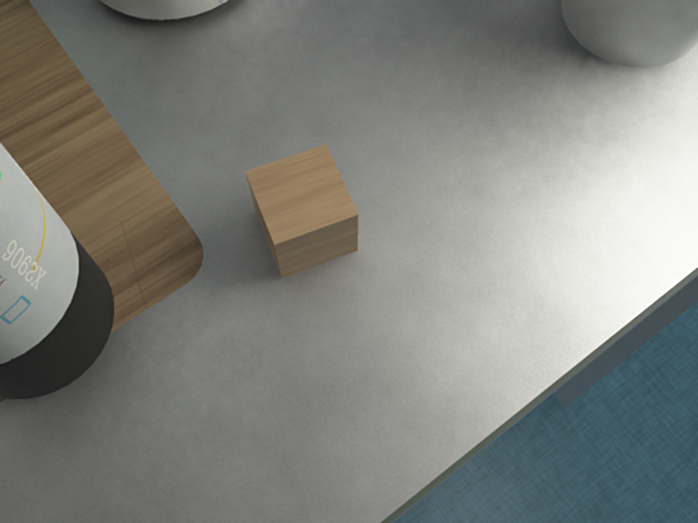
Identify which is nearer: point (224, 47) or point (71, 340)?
point (71, 340)

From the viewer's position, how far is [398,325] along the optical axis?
27.4cm

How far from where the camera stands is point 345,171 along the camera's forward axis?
299mm

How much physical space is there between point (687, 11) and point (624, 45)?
0.103 ft

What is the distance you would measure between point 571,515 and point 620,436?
14.5 centimetres

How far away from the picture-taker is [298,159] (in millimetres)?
266

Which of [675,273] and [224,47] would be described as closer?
[675,273]

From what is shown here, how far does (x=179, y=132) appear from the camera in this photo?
1.006 feet

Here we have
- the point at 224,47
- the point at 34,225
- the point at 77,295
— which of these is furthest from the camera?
the point at 224,47

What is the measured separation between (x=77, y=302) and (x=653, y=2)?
0.23 m

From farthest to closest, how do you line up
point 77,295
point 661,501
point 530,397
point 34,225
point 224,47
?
point 661,501 → point 224,47 → point 530,397 → point 77,295 → point 34,225

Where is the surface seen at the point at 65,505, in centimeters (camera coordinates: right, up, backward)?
(-9.4, -8.1, -24.9)

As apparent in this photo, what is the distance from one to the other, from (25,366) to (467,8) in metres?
0.23

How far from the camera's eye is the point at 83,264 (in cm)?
24.6

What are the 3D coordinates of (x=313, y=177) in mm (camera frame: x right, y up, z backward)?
(-12, 30, -263)

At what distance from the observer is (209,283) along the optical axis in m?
0.28

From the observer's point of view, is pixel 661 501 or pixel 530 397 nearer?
pixel 530 397

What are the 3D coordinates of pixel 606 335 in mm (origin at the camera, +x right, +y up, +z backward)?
(94, -27, -272)

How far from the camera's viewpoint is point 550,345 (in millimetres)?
271

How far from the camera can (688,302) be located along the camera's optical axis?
0.73m

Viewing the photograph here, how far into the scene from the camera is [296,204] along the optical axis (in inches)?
10.20

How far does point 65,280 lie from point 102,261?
5.6cm

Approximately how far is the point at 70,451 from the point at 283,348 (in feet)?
0.26
